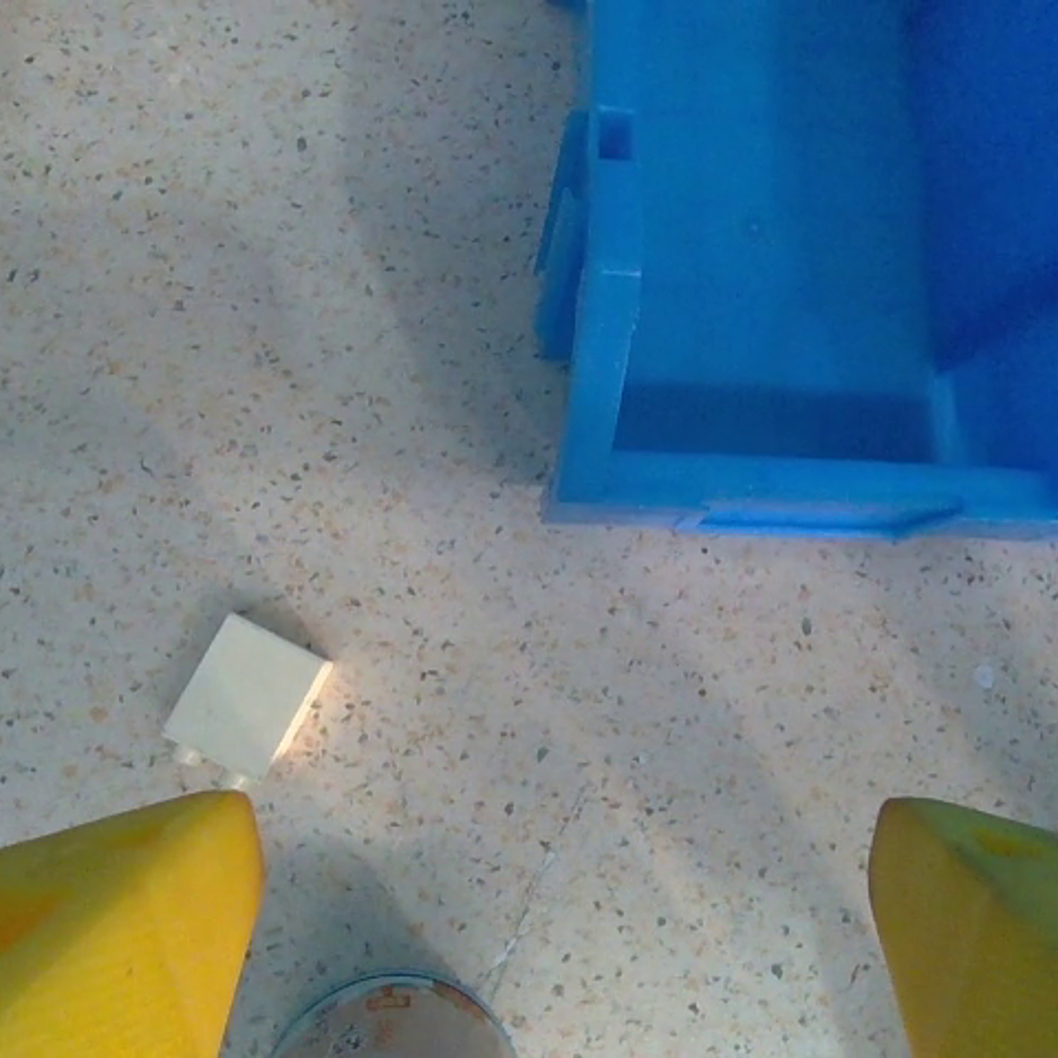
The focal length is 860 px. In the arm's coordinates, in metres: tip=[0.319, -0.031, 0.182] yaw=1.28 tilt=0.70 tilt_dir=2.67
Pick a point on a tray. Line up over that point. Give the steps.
Tray: pixel (607, 331)
Spot straight below the gripper: (479, 762)
Gap right in the image ≈ 0.020 m
Gap up in the image ≈ 0.095 m
Image right, in the arm's axes = (cos(yaw), sin(yaw)) = (cos(1.28), sin(1.28)) = (0.287, 0.958)
Image up, in the arm's axes = (-sin(yaw), cos(yaw)) = (-0.958, 0.287)
Move = gap right * image right + gap up * image up = 0.020 * (0.287, 0.958) + 0.095 * (-0.958, 0.287) = (-0.085, 0.046) m
Goal = tip + move = (0.319, -0.031) + (-0.085, 0.046) = (0.234, 0.015) m
Length of the move = sqrt((-0.085)^2 + 0.046^2) = 0.097 m
Lined up before moving (within 0.02 m)? 0.097 >= 0.02, so no
